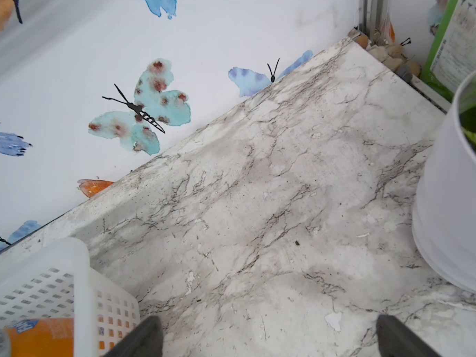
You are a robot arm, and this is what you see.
Give the depth of the basket seen at [51, 286] relative to the camera. Measure in mm. Return JSON.
Answer:
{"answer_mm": 231}
Looking at the image, how far left or right of the fingertips is the basket seen at [51, 286] in mm? Return JSON. Count right as positive.
Answer:
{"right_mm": -214}
